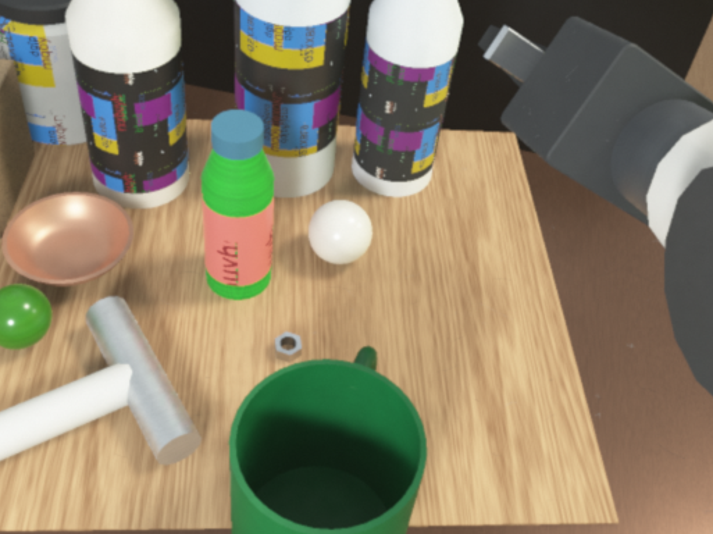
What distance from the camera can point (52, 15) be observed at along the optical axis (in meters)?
0.583

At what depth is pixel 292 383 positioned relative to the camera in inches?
17.13

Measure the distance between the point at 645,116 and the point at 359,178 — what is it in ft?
1.149

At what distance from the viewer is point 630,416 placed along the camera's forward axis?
1.816 ft

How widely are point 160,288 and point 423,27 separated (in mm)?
244

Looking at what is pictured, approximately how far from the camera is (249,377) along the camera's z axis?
54.6 centimetres

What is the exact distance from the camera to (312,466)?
505 millimetres

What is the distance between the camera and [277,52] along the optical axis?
21.92 inches

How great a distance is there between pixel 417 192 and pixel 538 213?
0.311 feet

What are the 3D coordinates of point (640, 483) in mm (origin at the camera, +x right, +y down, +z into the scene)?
(169, 129, 523)

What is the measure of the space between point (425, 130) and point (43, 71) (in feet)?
0.893

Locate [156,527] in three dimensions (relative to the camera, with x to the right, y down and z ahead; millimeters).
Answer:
(-107, 140, 478)

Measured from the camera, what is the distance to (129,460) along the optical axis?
50.2cm

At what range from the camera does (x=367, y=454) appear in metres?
0.479

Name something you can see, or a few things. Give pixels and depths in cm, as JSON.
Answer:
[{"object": "hammer", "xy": [28, 426], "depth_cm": 48.5}, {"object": "bowl", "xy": [67, 238], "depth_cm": 60.2}, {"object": "nut", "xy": [288, 340], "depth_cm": 56.1}, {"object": "ball", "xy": [17, 316], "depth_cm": 51.8}]
